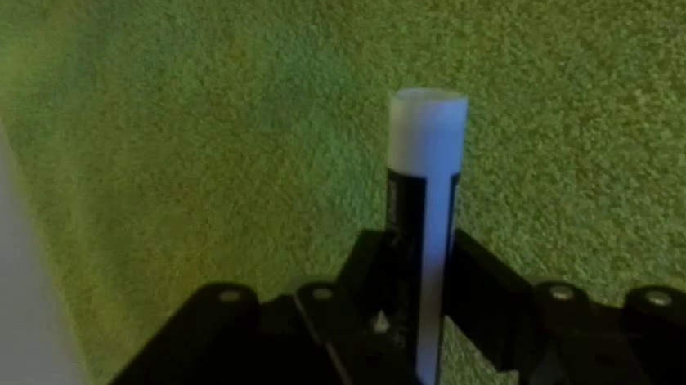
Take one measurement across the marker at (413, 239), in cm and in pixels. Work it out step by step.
Actual span: about 1.6 cm
Edge pixels: (388, 238), (451, 242)
Span in pixels = sqrt((451 - 388)^2 + (242 - 238)^2) = 63 px
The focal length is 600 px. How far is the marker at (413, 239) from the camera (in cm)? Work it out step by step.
Distance = focal length * actual span / span in pixels = 600 * 1.6 / 63 = 15.2 cm
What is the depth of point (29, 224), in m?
0.28
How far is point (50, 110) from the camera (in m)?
0.25
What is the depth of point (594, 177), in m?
0.18
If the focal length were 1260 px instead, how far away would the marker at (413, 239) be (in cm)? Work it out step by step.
Distance = focal length * actual span / span in pixels = 1260 * 1.6 / 63 = 32.0 cm
